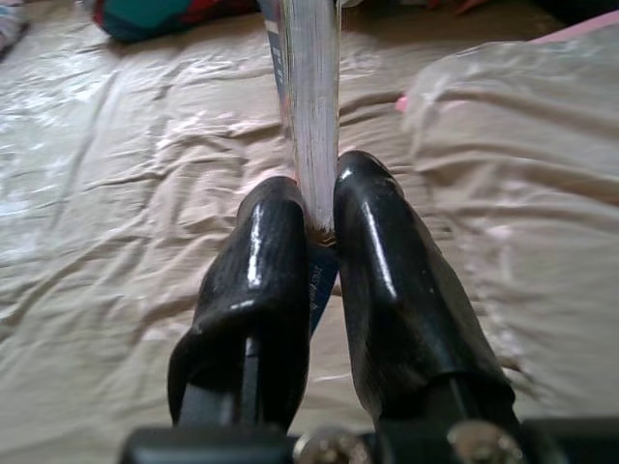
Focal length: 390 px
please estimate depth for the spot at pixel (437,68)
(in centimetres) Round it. About 53cm.
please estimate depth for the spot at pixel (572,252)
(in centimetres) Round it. About 33cm.
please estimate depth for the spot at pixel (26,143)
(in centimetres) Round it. About 74cm.
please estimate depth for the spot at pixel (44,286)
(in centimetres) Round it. About 51cm.
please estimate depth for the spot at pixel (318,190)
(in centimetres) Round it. About 9cm.
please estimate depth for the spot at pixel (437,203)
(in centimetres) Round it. About 47cm.
